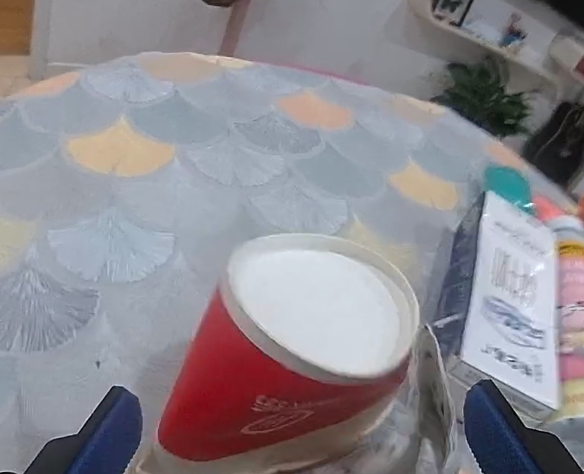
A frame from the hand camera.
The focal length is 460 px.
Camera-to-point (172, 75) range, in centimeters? Around 29.6cm.
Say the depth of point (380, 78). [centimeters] That's 189.1cm.
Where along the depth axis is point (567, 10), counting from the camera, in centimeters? Depth: 169.0cm.
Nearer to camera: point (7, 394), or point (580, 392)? It's point (7, 394).
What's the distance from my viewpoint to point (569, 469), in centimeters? Point (569, 469) sits about 6.8cm away.
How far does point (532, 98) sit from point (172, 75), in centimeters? Approximately 237.8cm.
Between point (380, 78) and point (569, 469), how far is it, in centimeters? It comes to 199.2cm.
